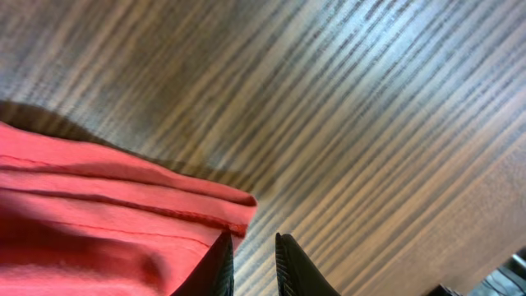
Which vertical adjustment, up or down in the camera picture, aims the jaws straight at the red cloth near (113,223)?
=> up
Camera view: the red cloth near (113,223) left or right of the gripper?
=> left
